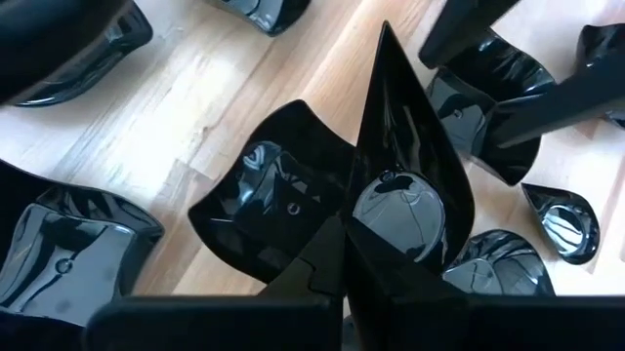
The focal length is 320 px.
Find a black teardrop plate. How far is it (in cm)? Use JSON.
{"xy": [562, 210], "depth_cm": 23.3}
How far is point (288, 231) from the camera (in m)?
0.17
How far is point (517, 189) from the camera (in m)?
0.24
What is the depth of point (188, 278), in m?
0.18
